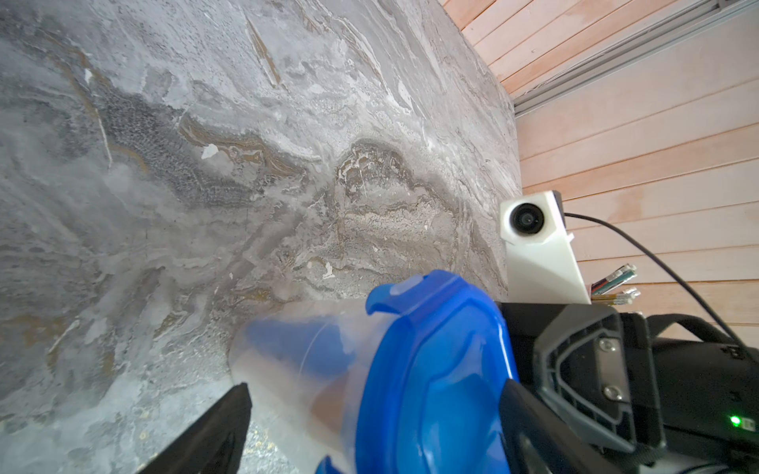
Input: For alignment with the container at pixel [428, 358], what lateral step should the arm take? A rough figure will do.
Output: right 0.02 m
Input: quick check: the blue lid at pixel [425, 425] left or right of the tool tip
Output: right
